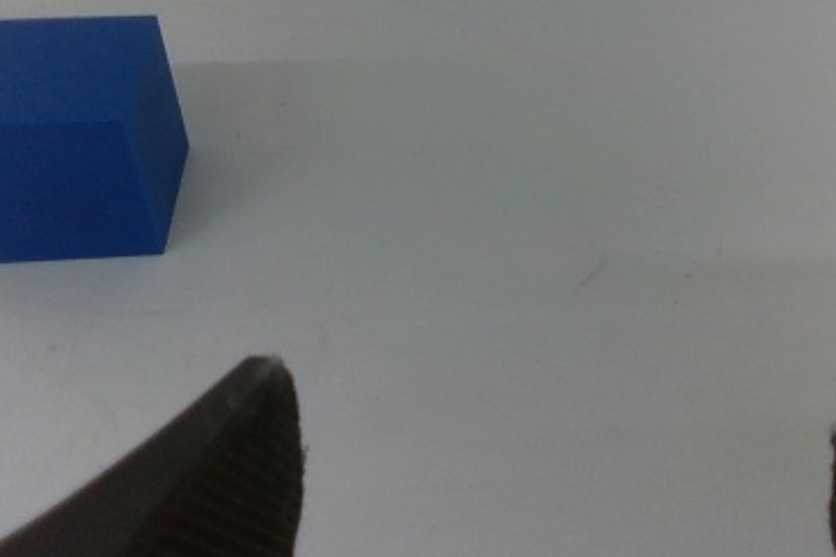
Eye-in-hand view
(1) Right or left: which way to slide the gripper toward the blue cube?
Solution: left
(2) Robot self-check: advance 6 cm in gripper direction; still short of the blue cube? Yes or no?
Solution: yes
